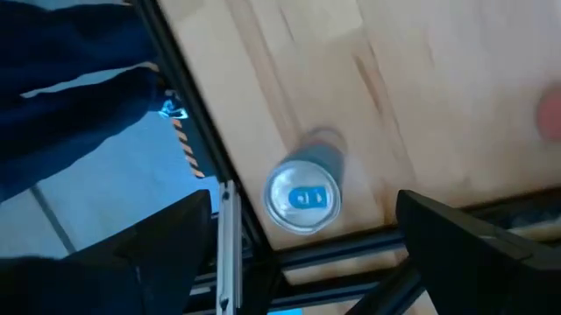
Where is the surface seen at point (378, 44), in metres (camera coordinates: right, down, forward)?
(0.095, -0.108, 0.268)

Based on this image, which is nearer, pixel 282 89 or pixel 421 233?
pixel 421 233

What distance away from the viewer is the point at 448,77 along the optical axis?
0.858 feet

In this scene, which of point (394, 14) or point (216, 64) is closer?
point (394, 14)

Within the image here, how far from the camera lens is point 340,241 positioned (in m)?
0.330

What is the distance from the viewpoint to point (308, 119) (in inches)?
12.12

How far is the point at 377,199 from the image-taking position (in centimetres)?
31.4

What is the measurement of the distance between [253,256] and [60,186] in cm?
148.0

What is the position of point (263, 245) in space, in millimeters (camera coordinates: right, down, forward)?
(-19, 108, 348)

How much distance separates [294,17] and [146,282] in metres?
0.279

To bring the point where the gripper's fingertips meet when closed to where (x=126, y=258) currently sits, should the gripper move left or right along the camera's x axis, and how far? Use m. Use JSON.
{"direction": "left", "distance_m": 0.042}

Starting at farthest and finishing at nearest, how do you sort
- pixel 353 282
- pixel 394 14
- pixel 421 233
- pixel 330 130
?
pixel 353 282
pixel 330 130
pixel 394 14
pixel 421 233

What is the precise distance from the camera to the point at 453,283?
79 millimetres

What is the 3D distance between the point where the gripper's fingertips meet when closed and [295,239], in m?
0.260

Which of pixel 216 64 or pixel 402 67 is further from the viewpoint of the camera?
pixel 216 64

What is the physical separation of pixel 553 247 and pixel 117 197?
147.2 cm

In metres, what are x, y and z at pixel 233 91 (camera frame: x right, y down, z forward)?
(-0.051, -0.075, 0.321)

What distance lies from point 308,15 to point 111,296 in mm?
286

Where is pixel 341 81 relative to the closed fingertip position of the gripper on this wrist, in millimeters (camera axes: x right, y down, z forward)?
(53, -96, 178)

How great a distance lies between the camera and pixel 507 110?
10.11 inches

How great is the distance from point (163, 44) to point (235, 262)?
0.252 m

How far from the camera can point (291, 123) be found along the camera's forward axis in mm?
314

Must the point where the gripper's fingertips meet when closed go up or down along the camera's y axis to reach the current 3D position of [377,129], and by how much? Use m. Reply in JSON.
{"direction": "up", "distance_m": 0.047}

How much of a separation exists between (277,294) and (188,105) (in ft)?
0.871

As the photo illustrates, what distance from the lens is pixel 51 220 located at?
148.3cm

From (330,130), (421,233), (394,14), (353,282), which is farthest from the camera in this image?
(353,282)

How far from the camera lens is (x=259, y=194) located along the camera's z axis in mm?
352
